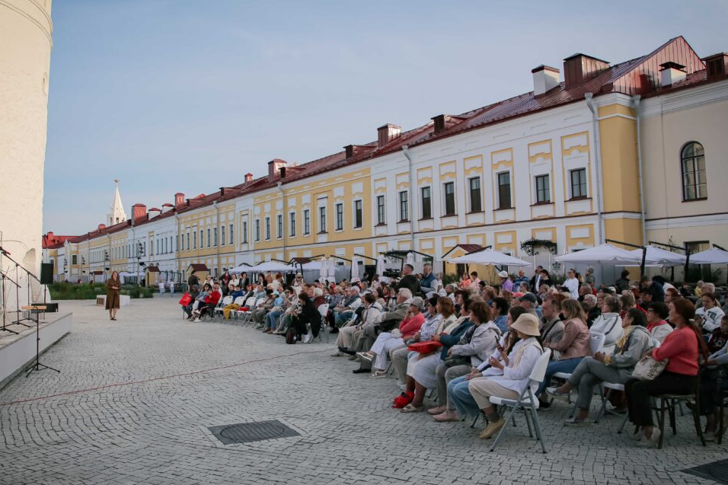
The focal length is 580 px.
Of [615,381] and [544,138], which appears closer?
[615,381]

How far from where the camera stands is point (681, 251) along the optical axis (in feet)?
74.4

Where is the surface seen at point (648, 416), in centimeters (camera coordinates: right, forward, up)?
(288, 598, -176)

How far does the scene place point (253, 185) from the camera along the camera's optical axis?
5477 centimetres

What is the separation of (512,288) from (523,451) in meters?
12.0

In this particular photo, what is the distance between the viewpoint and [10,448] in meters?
5.86

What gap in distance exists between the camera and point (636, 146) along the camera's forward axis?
24608 mm

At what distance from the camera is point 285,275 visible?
41275 mm

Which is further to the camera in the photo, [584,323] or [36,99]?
[36,99]

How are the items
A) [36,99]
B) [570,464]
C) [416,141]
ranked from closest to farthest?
[570,464], [36,99], [416,141]

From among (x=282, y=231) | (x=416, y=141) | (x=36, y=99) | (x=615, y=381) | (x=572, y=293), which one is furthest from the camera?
(x=282, y=231)

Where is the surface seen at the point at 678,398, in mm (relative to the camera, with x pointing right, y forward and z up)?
(3174, 5967, -1576)

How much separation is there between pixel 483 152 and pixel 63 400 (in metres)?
24.4

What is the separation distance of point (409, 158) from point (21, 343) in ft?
85.3

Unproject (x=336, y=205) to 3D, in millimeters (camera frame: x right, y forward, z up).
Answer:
(-1927, 39486, 2568)

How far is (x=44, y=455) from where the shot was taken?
18.5ft

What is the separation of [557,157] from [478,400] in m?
21.7

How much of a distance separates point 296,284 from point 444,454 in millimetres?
15138

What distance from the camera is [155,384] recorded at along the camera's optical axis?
9321mm

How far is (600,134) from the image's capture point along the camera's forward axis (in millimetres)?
24393

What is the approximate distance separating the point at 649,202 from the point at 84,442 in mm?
23894

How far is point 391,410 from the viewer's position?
7.59 metres

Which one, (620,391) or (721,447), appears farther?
(620,391)
